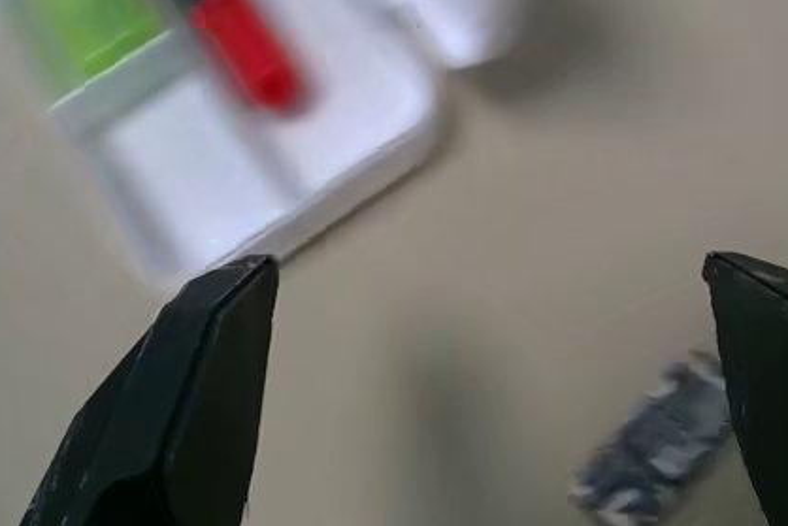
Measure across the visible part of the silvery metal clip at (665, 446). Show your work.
True size ≈ 1.8 cm
Opposite edges: (629, 417), (699, 474)
Apparent size = sqrt((699 - 629)^2 + (474 - 417)^2) = 90 px
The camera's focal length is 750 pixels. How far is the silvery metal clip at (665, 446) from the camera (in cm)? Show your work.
Distance = focal length * true size / apparent size = 750 * 1.8 / 90 = 15.0 cm
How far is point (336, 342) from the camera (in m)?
0.177
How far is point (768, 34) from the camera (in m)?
0.189
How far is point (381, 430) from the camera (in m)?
0.170
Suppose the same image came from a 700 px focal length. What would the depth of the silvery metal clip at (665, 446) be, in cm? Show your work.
Distance = focal length * true size / apparent size = 700 * 1.8 / 90 = 14.0 cm
